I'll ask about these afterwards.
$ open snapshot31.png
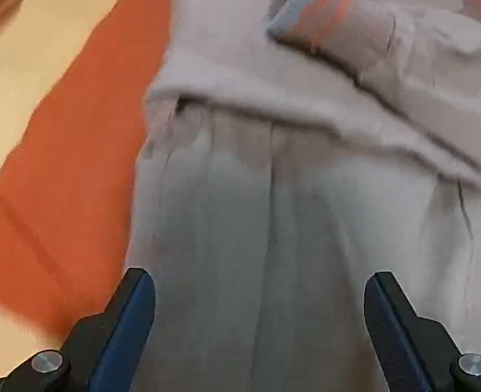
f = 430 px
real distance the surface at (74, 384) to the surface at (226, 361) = 63 millimetres
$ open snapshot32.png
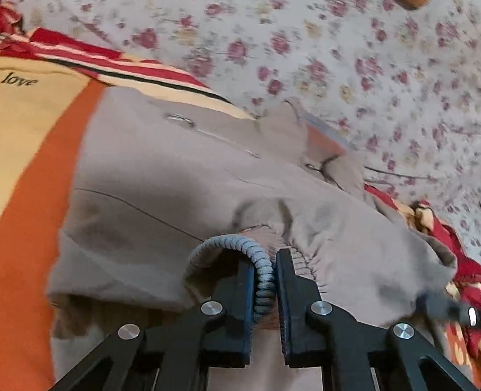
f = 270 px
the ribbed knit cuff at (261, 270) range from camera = 106 millimetres
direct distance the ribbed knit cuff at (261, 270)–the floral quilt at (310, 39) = 329 millimetres
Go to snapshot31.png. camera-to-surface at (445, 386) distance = 70 millimetres
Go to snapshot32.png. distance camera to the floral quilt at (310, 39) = 312 millimetres
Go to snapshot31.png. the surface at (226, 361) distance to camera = 128 millimetres
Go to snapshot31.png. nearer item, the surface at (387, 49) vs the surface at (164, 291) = The surface at (164, 291)
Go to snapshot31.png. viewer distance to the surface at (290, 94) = 190 millimetres
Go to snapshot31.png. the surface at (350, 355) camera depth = 128 millimetres
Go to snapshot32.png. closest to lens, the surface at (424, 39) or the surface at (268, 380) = The surface at (268, 380)
